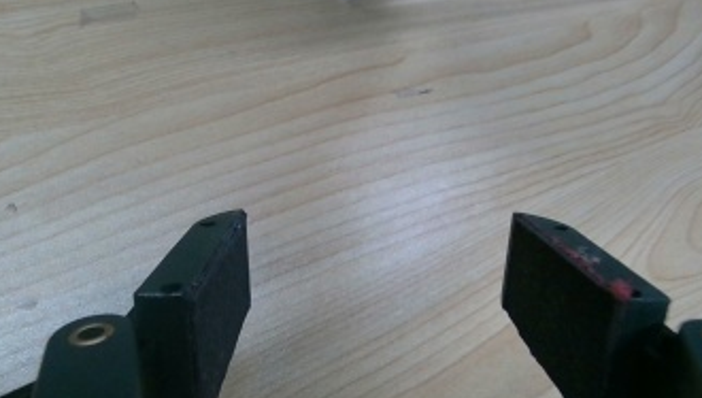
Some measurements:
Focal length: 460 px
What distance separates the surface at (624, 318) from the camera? 0.07 metres.
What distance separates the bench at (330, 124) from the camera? 0.18 metres.
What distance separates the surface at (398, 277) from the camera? 0.15 metres.
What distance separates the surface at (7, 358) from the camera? 0.11 metres.
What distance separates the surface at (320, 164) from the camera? 0.17 metres.
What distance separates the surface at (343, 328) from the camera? 0.13 metres.
